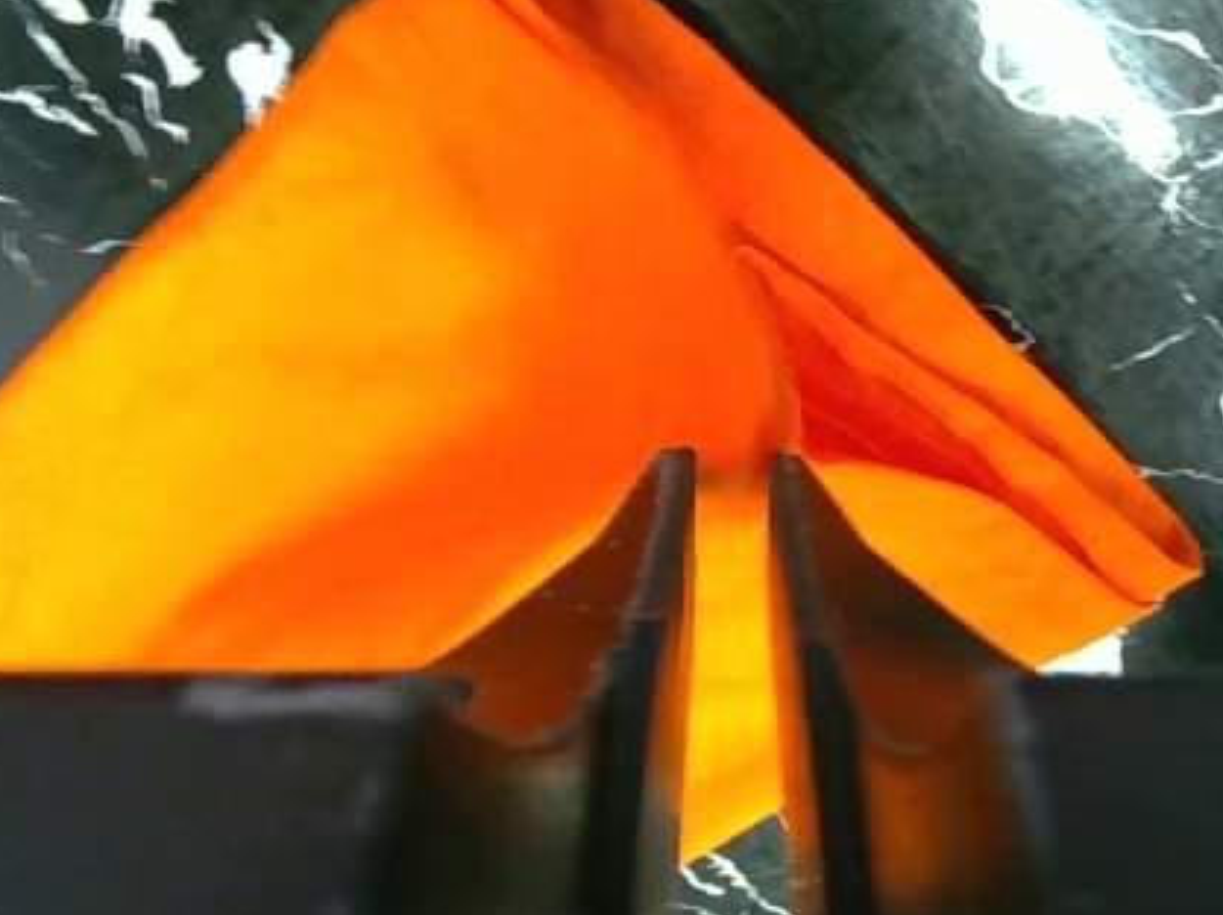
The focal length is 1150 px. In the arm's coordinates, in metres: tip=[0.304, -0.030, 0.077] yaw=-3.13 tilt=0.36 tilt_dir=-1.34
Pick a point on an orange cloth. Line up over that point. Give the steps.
Orange cloth: pixel (517, 247)
Where the gripper would land: (761, 260)
Offset right in the image ~ -0.043 m
Offset up in the image ~ 0.003 m
Image right, in the arm's axes = (cos(yaw), sin(yaw)) = (cos(-3.13), sin(-3.13)) = (-1.000, -0.012)
Image up, in the arm's axes = (-sin(yaw), cos(yaw)) = (0.012, -1.000)
Move = offset right * image right + offset up * image up = -0.043 * (-1.000, -0.012) + 0.003 * (0.012, -1.000) = (0.043, -0.002) m
Goal = tip + move = (0.304, -0.030) + (0.043, -0.002) = (0.347, -0.032) m
Length of the move = sqrt(0.043**2 + (-0.002)**2) = 0.043 m
Lined up already (within 0.02 m)? 0.043 >= 0.02, so no
